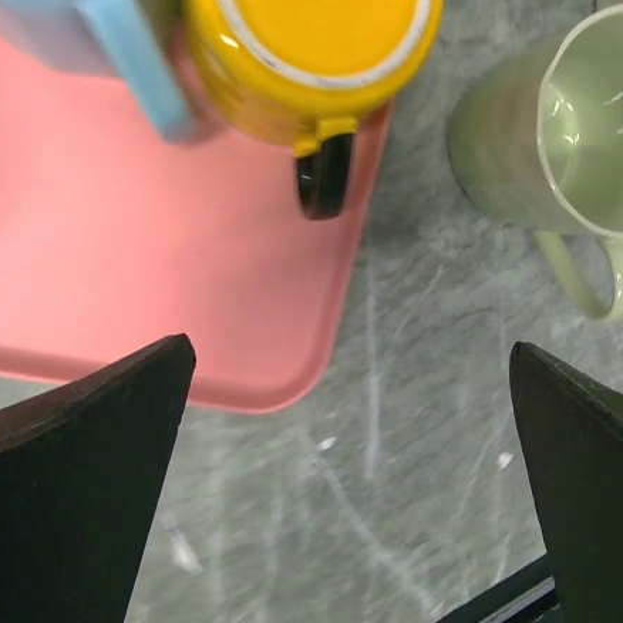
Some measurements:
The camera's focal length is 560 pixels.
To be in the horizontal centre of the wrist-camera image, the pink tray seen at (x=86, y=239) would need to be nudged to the right.
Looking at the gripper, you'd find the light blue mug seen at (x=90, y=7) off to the left in this shot.
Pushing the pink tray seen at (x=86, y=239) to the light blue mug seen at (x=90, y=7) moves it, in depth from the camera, closer
